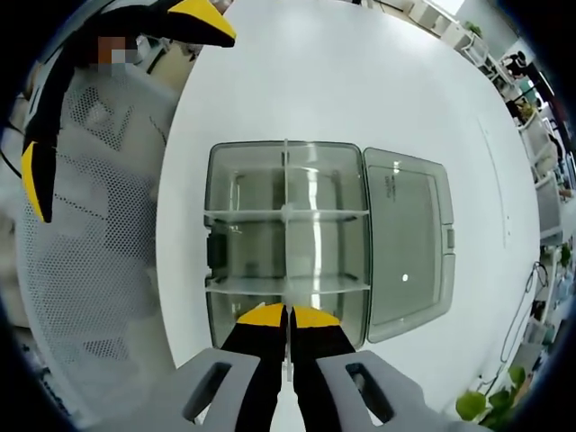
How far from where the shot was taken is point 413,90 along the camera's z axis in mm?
205

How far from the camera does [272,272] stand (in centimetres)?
16.5

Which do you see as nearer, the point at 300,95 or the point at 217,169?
the point at 217,169

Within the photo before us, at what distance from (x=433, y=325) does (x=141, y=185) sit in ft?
1.346

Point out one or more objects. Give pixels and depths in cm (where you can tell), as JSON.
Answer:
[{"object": "held short divider", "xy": [288, 359]}, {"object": "seated short divider", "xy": [285, 180], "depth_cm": 17.5}, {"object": "clear plastic box", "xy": [243, 251]}]

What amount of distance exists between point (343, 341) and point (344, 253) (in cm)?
10.8

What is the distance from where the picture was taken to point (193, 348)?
152mm

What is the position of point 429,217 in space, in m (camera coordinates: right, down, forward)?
(0.140, -0.003, 0.152)

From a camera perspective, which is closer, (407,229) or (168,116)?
(407,229)

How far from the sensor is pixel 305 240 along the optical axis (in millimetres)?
170

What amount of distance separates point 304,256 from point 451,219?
0.164 m

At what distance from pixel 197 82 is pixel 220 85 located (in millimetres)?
42

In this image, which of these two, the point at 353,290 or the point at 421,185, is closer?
the point at 353,290

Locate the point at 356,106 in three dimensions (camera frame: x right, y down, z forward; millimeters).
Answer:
(83, -139, 192)

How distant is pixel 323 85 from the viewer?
0.195m

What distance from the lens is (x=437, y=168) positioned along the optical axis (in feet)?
0.506

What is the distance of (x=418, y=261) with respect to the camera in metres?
0.146

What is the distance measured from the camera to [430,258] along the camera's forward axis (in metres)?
0.147
